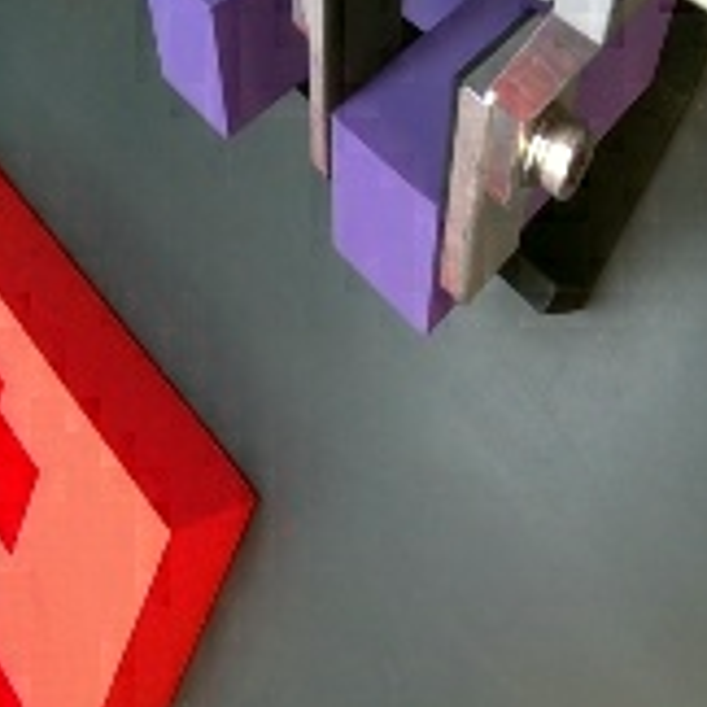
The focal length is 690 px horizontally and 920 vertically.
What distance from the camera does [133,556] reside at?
246mm

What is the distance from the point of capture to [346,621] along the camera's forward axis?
10.49 inches

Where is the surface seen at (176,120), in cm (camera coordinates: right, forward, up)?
(-7.8, 30.0, 7.7)

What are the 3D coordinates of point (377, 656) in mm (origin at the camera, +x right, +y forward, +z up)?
(9, 260, -86)

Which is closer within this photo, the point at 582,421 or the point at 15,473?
the point at 582,421

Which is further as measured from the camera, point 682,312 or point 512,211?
point 682,312

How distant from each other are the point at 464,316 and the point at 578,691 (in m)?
0.10

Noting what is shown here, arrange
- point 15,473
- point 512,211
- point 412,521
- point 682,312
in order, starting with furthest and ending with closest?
1. point 15,473
2. point 412,521
3. point 682,312
4. point 512,211

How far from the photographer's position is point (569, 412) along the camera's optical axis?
223 mm

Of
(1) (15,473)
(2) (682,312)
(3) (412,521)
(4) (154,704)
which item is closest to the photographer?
(2) (682,312)

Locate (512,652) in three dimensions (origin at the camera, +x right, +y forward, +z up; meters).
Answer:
(0.055, 0.235, -0.077)

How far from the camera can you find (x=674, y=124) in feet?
0.65

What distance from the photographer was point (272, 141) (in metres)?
0.28

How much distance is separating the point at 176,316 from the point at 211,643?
0.355 ft

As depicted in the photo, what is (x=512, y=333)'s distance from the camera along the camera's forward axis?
231 millimetres

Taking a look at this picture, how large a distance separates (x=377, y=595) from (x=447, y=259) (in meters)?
0.14

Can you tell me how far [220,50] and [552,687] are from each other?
0.18 metres

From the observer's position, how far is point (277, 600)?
0.925 ft

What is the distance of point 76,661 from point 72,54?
0.21m

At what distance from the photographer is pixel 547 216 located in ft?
0.71

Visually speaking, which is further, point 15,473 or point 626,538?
point 15,473

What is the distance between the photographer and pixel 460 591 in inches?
9.58

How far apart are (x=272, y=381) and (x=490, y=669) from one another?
117mm
